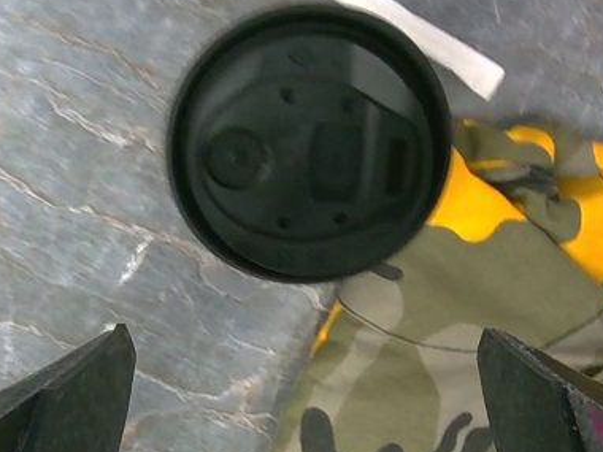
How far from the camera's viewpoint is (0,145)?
0.28 metres

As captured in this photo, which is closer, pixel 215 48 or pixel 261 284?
pixel 215 48

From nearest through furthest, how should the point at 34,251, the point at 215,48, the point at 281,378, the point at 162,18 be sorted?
1. the point at 215,48
2. the point at 162,18
3. the point at 34,251
4. the point at 281,378

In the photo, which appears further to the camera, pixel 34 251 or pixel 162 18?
pixel 34 251

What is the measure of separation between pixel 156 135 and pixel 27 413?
0.653 feet

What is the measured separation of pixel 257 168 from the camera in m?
0.19

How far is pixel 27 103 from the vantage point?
0.890 ft

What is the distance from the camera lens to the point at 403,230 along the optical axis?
0.640ft

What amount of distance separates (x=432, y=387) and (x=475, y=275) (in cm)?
5.9

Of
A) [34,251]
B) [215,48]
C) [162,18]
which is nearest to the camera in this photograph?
[215,48]

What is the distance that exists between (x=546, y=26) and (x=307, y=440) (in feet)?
0.73

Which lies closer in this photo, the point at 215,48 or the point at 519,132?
the point at 215,48

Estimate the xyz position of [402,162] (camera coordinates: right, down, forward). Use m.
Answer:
(0.030, -0.019, 0.186)

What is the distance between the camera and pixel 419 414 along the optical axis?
0.971ft

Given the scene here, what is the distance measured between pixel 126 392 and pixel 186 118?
8.2 cm

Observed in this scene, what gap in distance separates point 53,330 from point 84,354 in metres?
0.20

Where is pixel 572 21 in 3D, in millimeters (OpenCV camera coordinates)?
(123, -93, 284)

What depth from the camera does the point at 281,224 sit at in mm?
191

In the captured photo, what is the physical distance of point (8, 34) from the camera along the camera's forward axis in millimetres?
263

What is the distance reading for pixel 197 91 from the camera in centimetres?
18.3

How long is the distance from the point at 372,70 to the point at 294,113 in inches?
1.00

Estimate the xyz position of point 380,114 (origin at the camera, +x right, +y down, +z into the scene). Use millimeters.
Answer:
(23, -32, 182)

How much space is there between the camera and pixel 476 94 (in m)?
0.29
